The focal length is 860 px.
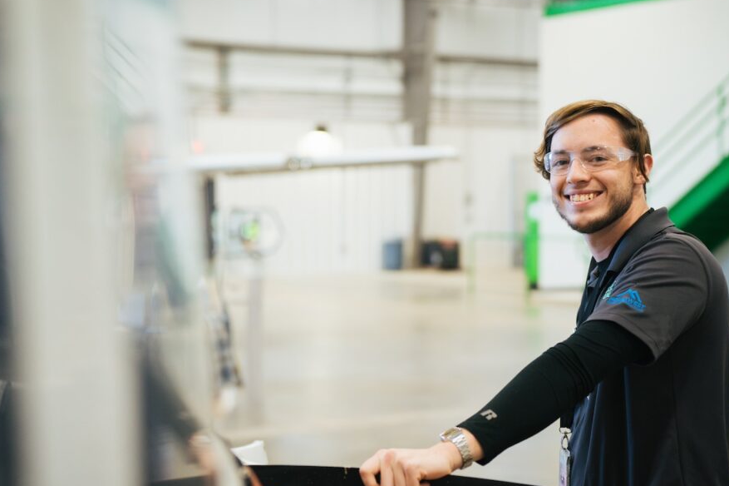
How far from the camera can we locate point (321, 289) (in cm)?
1775

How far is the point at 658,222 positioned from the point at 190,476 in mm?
1155

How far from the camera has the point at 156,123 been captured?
3.05ft

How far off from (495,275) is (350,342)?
33.6 feet

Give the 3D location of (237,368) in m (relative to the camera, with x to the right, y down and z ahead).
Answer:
(-1.16, 1.14, 7.92)

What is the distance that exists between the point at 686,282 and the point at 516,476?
4028 millimetres

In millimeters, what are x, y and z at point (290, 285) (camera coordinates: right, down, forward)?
(-1599, 907, 18741)

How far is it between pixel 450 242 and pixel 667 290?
20.2m

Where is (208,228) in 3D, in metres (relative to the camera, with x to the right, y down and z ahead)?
(-1.52, -0.14, 8.44)

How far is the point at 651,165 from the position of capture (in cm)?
182

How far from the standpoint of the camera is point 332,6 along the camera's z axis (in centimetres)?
2071

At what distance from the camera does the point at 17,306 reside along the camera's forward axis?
0.68 meters

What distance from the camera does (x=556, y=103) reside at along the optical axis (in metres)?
13.7

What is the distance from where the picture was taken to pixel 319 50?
821 inches

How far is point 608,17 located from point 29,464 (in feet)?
44.1

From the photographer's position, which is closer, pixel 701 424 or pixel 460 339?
pixel 701 424

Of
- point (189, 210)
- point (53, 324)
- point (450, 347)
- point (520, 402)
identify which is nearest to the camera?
point (53, 324)

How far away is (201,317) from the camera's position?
118 cm

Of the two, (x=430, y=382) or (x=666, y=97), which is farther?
(x=666, y=97)

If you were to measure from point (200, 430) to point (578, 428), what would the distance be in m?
1.03

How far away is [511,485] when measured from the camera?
1.61 metres

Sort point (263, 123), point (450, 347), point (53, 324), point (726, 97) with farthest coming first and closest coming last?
point (263, 123) > point (726, 97) > point (450, 347) > point (53, 324)

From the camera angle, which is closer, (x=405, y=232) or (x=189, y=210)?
(x=189, y=210)
